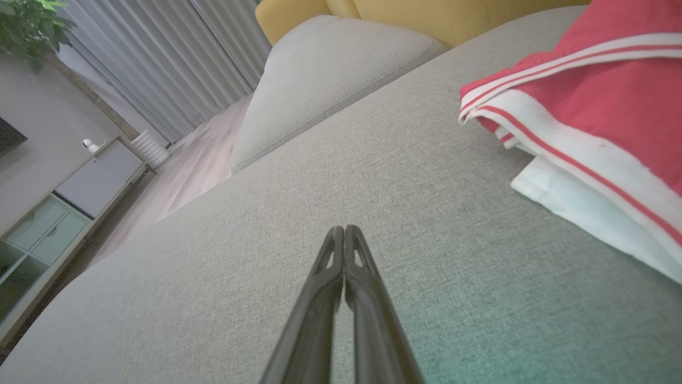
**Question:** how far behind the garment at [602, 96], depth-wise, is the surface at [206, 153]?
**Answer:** approx. 215.7 cm

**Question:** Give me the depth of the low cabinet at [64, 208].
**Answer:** approx. 179.9 cm

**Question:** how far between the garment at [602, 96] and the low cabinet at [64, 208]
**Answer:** approx. 269.2 cm

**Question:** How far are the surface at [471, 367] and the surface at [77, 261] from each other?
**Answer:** approx. 283.1 cm

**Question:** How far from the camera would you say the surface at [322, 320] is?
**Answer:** approx. 6.8 cm

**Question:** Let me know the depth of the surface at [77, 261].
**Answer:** approx. 197.0 cm

